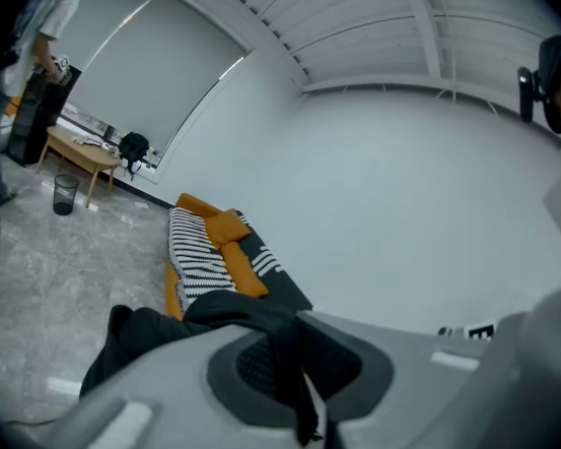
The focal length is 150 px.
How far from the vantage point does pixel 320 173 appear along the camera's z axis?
1297mm

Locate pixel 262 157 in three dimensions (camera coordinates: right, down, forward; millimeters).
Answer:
(-255, -929, 2060)

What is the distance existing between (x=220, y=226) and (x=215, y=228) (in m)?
0.055

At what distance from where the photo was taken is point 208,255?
1129mm

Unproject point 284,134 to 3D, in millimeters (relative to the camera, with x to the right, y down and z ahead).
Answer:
(49, -1245, 1977)

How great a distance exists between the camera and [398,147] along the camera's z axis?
91.4 cm

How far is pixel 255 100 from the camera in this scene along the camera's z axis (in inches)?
73.19

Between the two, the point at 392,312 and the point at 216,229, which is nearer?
the point at 392,312

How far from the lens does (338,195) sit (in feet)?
3.589

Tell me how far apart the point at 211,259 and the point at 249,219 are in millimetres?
662

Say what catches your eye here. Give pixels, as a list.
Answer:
- black strap (287, 357)

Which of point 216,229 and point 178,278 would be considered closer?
point 178,278

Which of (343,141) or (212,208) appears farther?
(212,208)

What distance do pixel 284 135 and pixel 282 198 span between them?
1091mm

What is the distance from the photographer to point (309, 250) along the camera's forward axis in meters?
1.057

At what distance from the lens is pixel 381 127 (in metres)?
1.067

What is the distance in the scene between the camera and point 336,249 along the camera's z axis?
3.086 ft

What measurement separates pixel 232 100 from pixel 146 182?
1.582 meters
